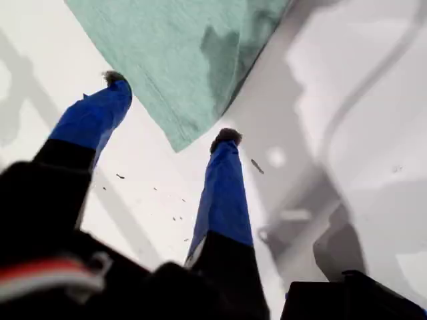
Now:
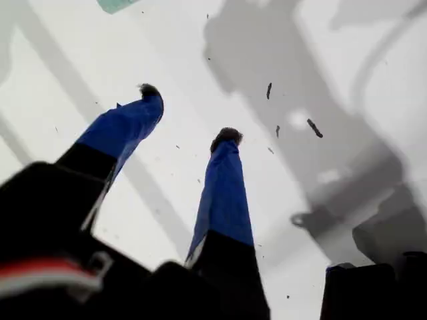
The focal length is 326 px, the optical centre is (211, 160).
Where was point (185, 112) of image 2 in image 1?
[157, 158]
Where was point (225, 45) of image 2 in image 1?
[184, 106]
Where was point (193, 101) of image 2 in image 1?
[162, 149]
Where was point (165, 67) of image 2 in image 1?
[140, 123]
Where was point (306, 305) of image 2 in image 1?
out of view
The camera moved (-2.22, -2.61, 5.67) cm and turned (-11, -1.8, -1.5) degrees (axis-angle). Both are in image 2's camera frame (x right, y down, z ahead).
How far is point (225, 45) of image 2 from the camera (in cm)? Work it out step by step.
In image 1: (184, 106)
Lens distortion: small
Corrected for the turn = (184, 106) rotated by (11, 1.8, 1.5) degrees = (196, 38)
Disparity in x = 196 − 225 = -29 px
Pixels from centre = 196 − 211 = -15 px
Depth = (focal length × move right − pixels from centre × move ahead) / disparity = (326 × (-2.22) − (-15) × 5.67) / (-29) = (-723.72 − (-85.05)) / (-29) = -638.67 / (-29) = 22.0 cm
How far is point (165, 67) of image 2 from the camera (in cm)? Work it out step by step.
In image 1: (140, 123)
Lens distortion: small
Corrected for the turn = (140, 123) rotated by (11, 1.8, 1.5) degrees = (150, 56)
Disparity in x = 150 − 165 = -15 px
Pixels from centre = 150 − 211 = -61 px
Depth = (focal length × move right − pixels from centre × move ahead) / disparity = (326 × (-2.22) − (-61) × 5.67) / (-15) = (-723.72 − (-345.87)) / (-15) = -377.85 / (-15) = 25.2 cm
